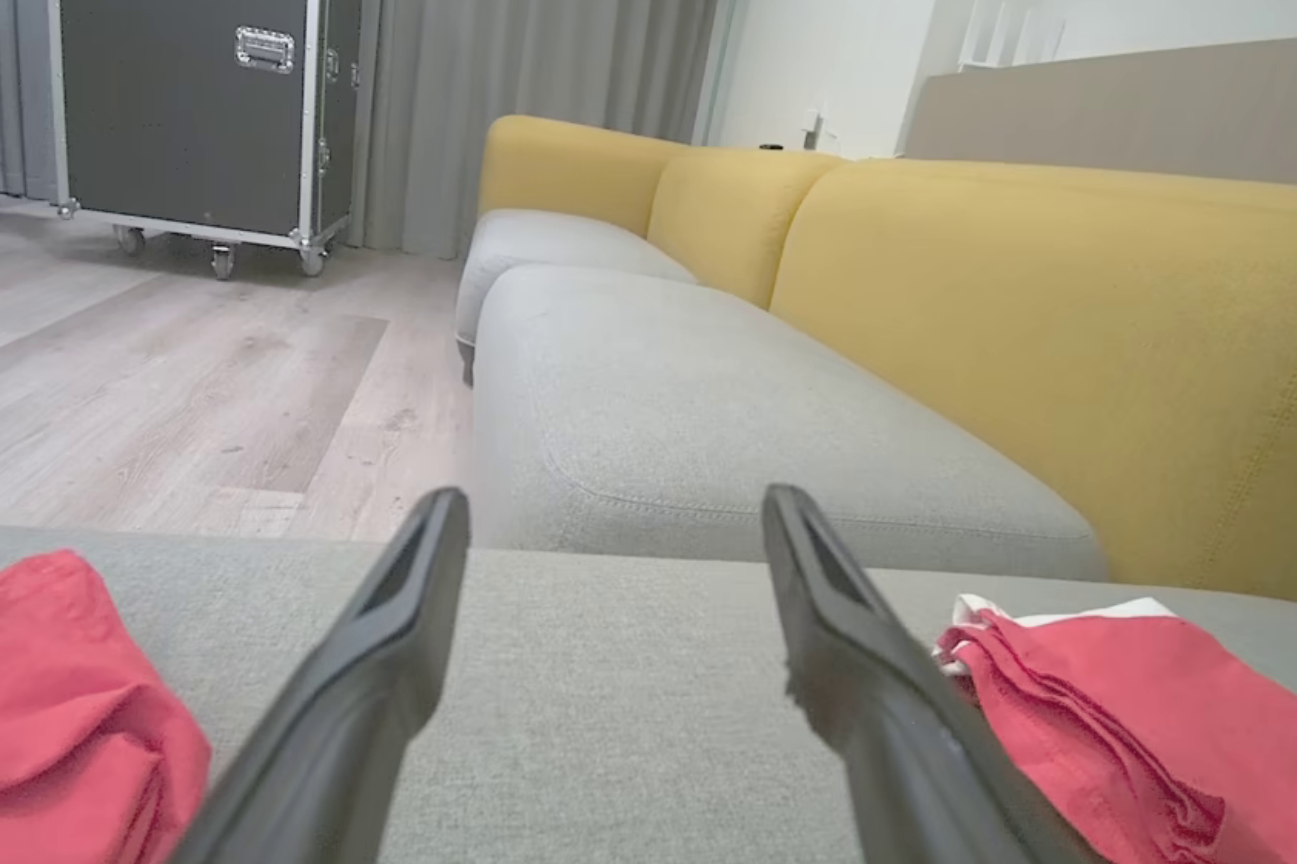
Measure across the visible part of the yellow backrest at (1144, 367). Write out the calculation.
Real size ≈ 41.5 cm
Edges: (1111, 564), (1176, 177)
Size in pixels = √((1176 − 1111)² + (564 − 177)²) = 392 px
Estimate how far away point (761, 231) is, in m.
1.688
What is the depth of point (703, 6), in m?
3.274
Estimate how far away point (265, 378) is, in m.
1.605
